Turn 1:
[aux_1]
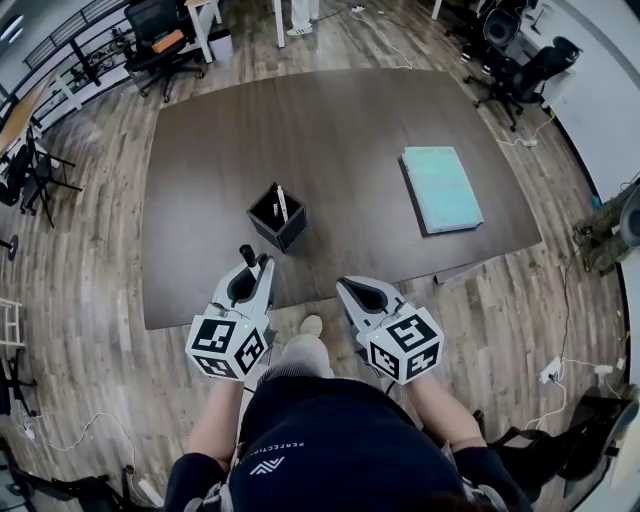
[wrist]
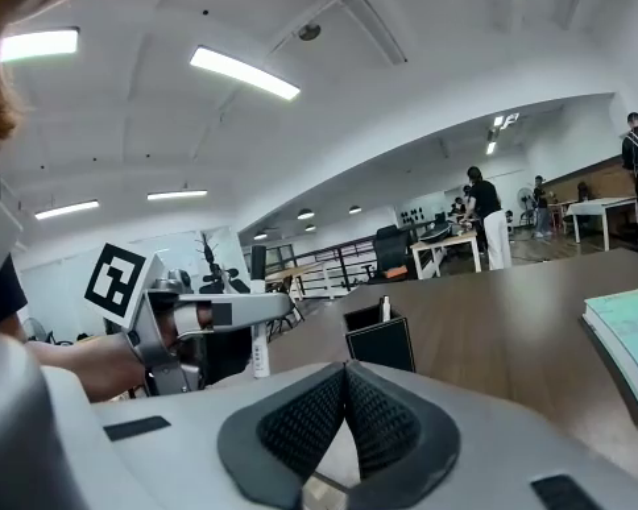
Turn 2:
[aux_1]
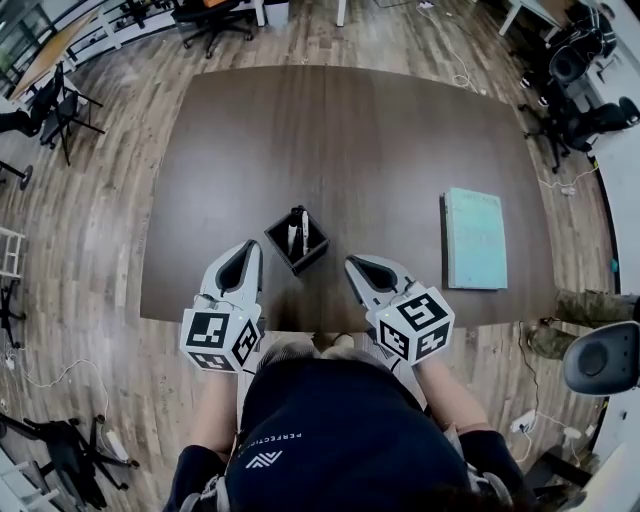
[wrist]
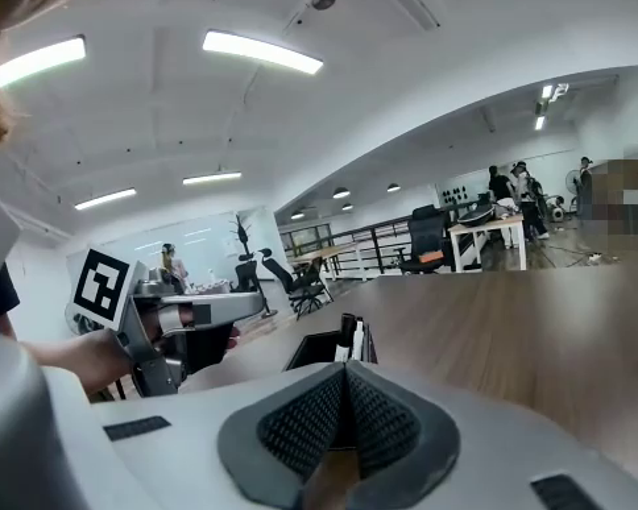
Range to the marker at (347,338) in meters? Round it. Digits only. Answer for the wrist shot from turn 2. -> 0.2
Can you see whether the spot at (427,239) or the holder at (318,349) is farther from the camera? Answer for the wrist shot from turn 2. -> spot at (427,239)
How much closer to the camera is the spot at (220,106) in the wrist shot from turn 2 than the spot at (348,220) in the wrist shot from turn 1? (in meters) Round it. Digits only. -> 2.5
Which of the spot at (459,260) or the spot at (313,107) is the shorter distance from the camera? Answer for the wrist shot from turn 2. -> spot at (459,260)
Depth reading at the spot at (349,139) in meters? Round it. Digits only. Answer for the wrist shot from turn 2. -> 3.1
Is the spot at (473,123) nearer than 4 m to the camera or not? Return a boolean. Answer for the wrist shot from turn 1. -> True
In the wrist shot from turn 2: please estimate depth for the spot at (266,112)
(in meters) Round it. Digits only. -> 3.4
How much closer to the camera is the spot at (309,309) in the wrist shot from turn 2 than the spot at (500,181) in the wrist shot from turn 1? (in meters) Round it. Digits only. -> 1.2
